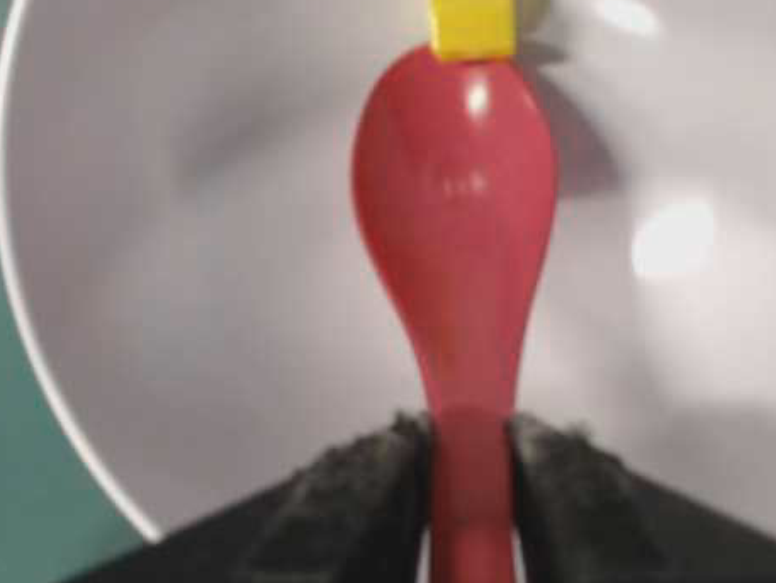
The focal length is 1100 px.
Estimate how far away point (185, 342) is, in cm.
20.4
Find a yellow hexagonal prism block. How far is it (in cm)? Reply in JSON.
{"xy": [472, 12], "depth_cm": 18.1}
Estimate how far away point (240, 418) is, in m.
0.21
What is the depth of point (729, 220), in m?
0.20
